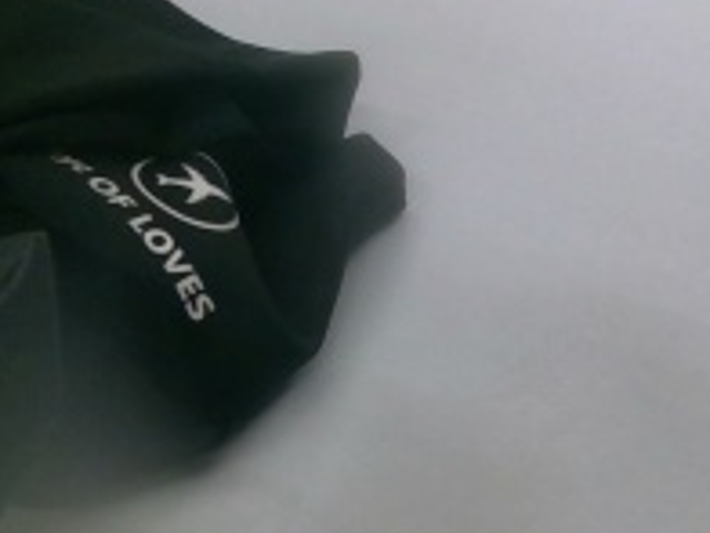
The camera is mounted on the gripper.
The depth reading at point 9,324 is 7.7cm.
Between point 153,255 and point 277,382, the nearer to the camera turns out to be point 153,255.
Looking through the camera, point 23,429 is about 8.1cm away.
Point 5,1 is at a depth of 13.7cm.
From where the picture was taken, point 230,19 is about 24.4cm away.
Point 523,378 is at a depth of 15.6cm.
